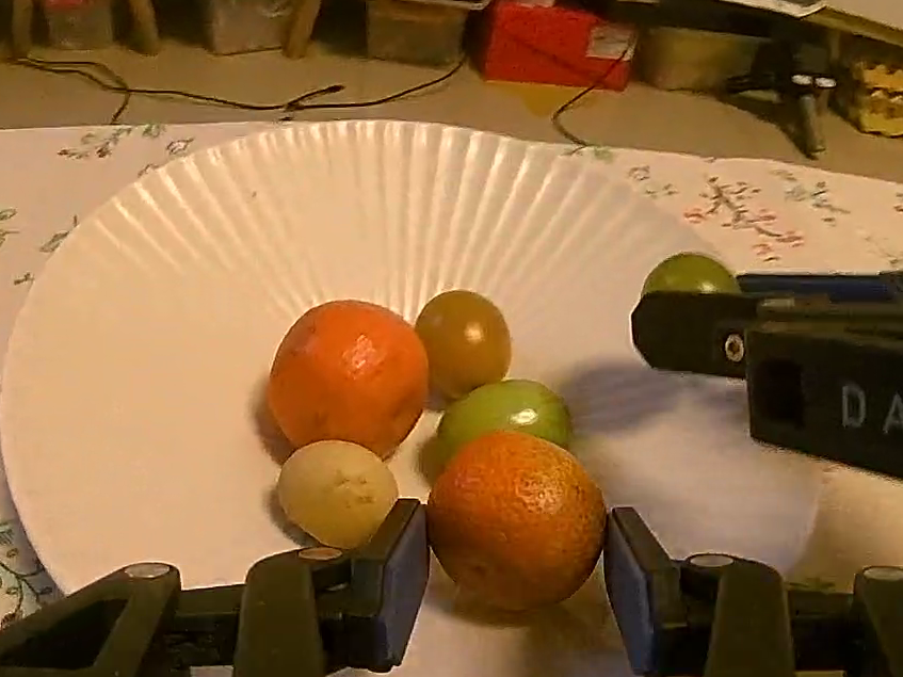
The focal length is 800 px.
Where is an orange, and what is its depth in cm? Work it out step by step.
Pixel: (352, 367)
Opposite edges: (271, 368), (428, 385)
Size in pixels = sqrt((428 - 271)^2 + (385 - 368)^2) = 158 px
Real size ≈ 3.9 cm
Depth = focal length * real size / size in pixels = 800 * 3.9 / 158 = 19.7 cm
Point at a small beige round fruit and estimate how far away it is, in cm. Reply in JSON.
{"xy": [334, 487], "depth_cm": 17.0}
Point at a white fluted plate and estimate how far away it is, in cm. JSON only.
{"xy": [139, 449], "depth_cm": 17.5}
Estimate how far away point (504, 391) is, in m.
0.202
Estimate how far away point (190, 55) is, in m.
1.049
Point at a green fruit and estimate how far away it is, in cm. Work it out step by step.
Pixel: (512, 406)
Opposite edges: (437, 430), (566, 408)
Size in pixels = sqrt((566 - 437)^2 + (430 - 408)^2) = 131 px
Real size ≈ 3.3 cm
Depth = focal length * real size / size in pixels = 800 * 3.3 / 131 = 20.2 cm
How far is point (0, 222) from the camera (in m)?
0.253
